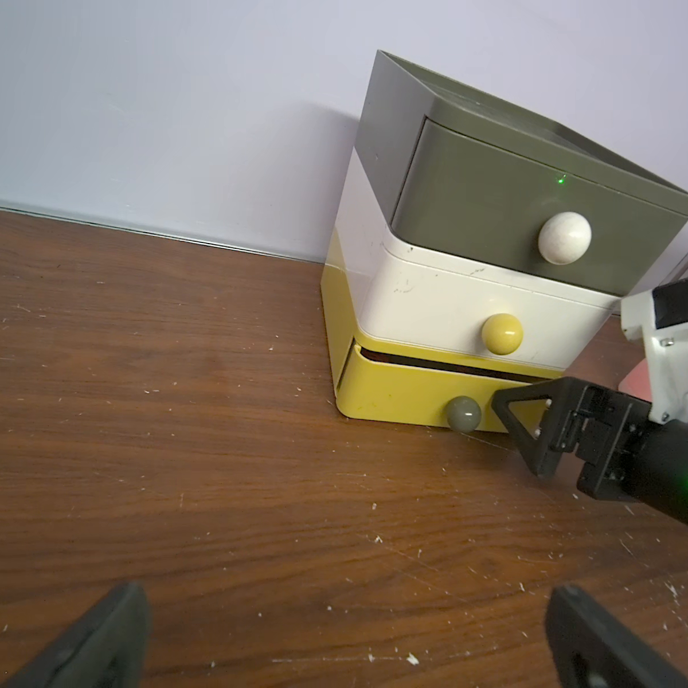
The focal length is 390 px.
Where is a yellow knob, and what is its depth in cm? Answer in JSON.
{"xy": [503, 331], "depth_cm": 28.0}
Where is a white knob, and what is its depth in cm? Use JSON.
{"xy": [564, 235], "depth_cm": 23.2}
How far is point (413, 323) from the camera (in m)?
0.286
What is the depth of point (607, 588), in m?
0.289
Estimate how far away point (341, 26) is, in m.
0.381
